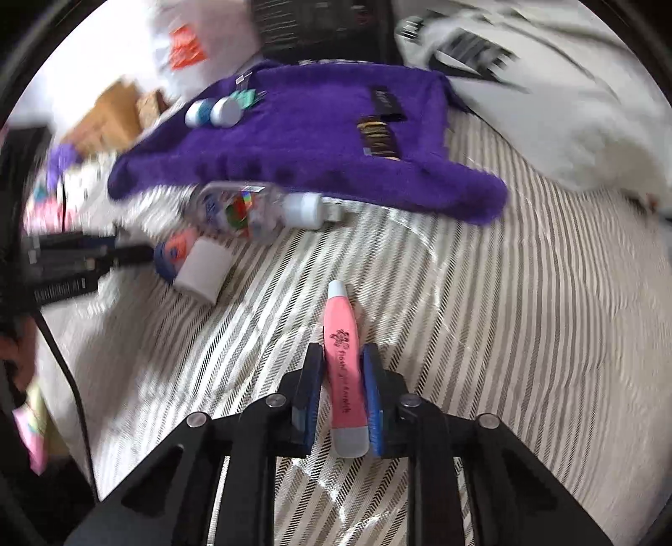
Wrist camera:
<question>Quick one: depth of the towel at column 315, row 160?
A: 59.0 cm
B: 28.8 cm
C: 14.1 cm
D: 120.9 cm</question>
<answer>C: 14.1 cm</answer>
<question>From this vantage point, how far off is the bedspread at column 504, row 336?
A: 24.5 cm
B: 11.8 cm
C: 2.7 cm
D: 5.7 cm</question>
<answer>B: 11.8 cm</answer>
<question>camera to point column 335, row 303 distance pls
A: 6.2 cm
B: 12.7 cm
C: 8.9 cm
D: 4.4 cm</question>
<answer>B: 12.7 cm</answer>
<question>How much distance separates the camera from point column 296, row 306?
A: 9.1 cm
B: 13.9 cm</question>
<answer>B: 13.9 cm</answer>
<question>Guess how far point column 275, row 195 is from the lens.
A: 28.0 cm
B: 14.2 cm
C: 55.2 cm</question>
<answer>B: 14.2 cm</answer>
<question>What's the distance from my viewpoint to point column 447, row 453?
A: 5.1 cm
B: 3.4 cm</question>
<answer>A: 5.1 cm</answer>
